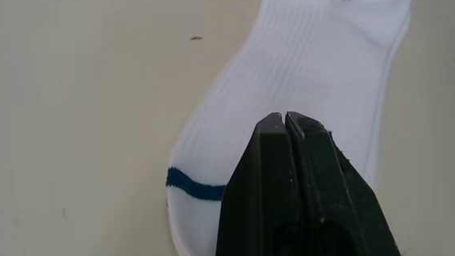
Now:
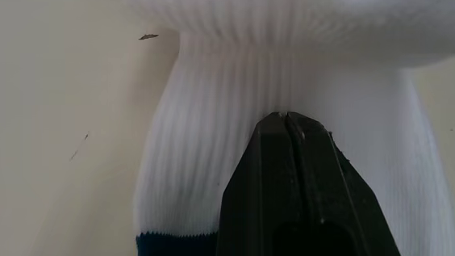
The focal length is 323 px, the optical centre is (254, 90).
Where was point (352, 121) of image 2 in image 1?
[318, 93]
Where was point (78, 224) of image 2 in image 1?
[155, 129]
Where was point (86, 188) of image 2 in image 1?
[161, 111]
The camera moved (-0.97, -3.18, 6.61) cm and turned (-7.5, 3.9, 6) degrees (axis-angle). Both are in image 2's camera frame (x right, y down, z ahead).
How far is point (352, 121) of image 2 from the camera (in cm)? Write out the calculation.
Same point in image 1: (318, 93)
Lens distortion: small
Without the rotation = (318, 93) rotated by (7.5, -3.9, -6) degrees = (294, 45)
Shift in y = 45 - 121 = -76 px
Pixels from centre = 45 - 90 = -45 px
Depth = (focal length * move down - pixels from centre * move ahead) / shift = (323 * (-3.18) - (-45) * 6.61) / (-76) = (-1027.14 - (-297.45)) / (-76) = -729.69 / (-76) = 9.6 cm
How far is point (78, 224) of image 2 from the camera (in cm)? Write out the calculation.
Same point in image 1: (155, 129)
Lens distortion: small
Without the rotation = (155, 129) rotated by (7.5, -3.9, -6) degrees = (134, 98)
Shift in y = 98 - 224 = -126 px
Pixels from centre = 98 - 90 = 8 px
Depth = (focal length * move down - pixels from centre * move ahead) / shift = (323 * (-3.18) - 8 * 6.61) / (-126) = (-1027.14 - 52.88) / (-126) = -1080.02 / (-126) = 8.6 cm
